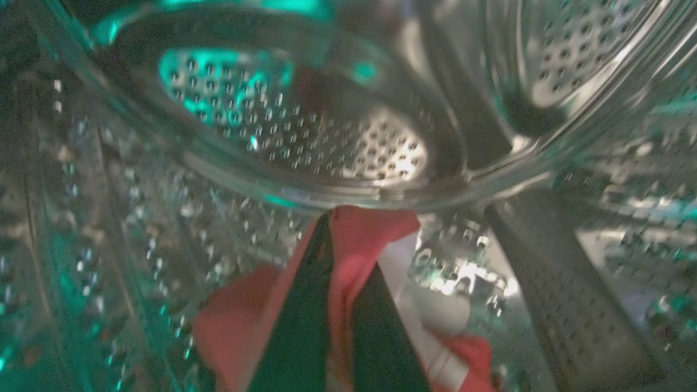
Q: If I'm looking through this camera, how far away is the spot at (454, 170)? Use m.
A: The camera is 0.320 m from the spot at (454, 170).
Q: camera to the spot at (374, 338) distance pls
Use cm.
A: About 6.9 cm from the camera.
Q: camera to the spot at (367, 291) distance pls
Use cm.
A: 8.0 cm or so.
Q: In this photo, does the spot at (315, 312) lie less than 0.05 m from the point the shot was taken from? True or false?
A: False.
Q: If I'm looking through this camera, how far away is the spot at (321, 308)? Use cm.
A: It's 7.5 cm away.
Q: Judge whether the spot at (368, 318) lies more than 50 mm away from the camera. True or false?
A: True.
